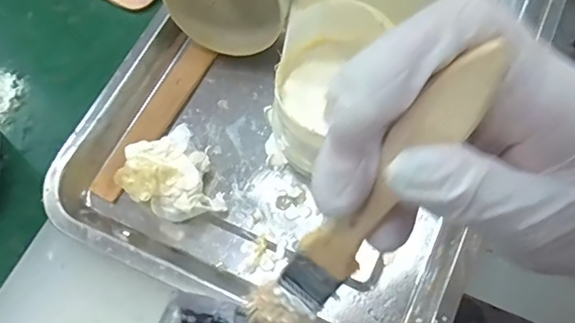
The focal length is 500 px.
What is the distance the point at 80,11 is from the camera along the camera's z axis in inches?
19.87

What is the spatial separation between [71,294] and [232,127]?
0.164 meters

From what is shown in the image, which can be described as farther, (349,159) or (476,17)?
(349,159)

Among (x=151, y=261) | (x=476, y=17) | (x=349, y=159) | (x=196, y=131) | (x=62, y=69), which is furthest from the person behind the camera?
(x=62, y=69)

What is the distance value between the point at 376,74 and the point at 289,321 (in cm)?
12.0

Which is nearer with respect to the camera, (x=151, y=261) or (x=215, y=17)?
(x=151, y=261)

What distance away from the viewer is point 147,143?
0.354m

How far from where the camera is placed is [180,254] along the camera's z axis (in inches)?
13.66

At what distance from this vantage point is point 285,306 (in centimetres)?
20.5

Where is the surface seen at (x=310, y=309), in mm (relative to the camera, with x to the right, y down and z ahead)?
(9, 60, 200)

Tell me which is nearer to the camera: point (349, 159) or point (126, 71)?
point (349, 159)

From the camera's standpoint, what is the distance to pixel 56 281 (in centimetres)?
36.0

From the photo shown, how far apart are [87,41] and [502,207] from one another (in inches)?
17.88

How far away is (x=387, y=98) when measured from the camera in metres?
0.133

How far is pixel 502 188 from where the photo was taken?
0.457ft

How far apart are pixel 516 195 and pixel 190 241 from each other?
258 millimetres

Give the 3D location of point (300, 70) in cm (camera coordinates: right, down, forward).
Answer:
(0.9, -6.3, 35.0)

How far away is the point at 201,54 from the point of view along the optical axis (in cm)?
40.6

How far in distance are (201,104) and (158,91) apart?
0.035m

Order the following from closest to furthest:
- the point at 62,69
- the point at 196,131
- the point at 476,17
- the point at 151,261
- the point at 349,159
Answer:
the point at 476,17, the point at 349,159, the point at 151,261, the point at 196,131, the point at 62,69

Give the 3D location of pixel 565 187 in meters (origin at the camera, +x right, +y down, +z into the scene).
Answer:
(0.080, 0.008, 0.140)

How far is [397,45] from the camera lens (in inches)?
5.00
